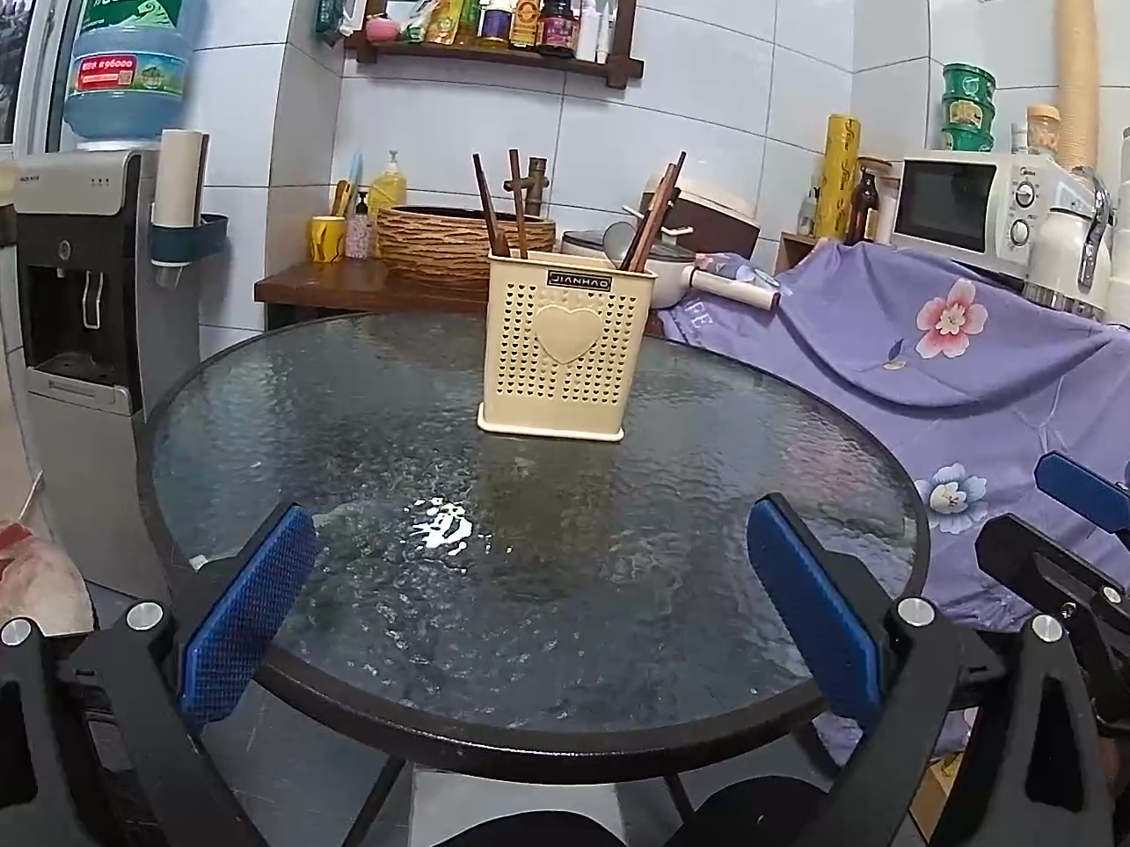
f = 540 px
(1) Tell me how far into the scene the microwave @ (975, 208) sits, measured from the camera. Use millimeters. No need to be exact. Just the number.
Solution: 798
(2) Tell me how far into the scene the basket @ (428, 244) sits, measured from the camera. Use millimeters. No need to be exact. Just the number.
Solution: 986
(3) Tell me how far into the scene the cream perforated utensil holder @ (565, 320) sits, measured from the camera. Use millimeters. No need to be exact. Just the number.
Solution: 447
